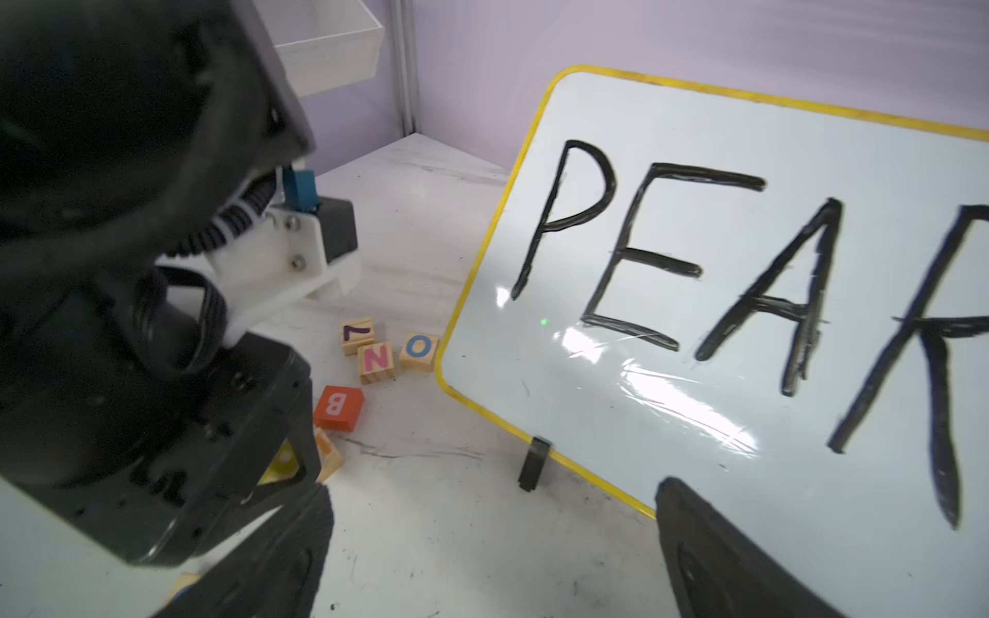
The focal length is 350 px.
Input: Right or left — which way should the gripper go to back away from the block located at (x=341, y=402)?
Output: right
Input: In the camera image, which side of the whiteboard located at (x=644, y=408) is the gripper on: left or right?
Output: left
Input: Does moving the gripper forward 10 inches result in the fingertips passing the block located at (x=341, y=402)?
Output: yes
